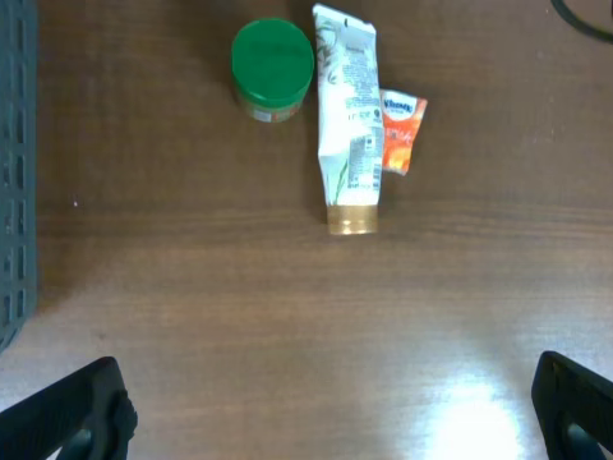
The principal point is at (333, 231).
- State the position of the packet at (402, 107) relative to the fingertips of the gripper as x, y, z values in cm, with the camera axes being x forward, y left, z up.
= 31.2, -7.0, 15.4
